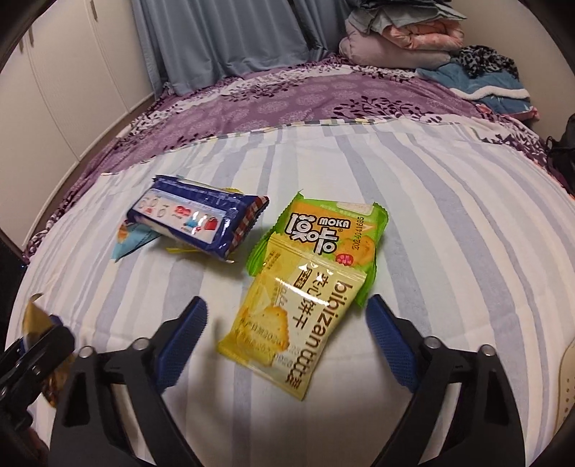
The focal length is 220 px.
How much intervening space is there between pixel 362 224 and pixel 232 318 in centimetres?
9.9

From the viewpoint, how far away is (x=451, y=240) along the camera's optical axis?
13.3 cm

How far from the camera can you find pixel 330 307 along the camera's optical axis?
0.324 feet

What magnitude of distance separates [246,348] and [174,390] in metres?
0.06

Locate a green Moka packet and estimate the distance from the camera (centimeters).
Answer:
(323,230), 13.2 centimeters

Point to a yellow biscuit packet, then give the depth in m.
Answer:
(288, 323), 0.098 m

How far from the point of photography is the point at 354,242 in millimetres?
121

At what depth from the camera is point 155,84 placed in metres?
0.91

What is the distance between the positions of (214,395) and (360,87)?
85.4cm

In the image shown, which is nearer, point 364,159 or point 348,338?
point 348,338

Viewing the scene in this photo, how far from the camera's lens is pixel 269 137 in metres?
0.43

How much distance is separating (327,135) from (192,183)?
330 millimetres

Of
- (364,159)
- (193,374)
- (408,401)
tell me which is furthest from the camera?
(364,159)

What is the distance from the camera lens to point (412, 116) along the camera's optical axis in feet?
1.46

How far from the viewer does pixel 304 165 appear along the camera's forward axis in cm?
23.8

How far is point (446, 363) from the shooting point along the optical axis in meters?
0.05

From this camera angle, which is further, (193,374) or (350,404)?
(193,374)

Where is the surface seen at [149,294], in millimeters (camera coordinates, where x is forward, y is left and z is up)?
(154, 115, -48)

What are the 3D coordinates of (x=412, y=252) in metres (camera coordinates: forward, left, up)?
(0.135, -0.086, -0.010)
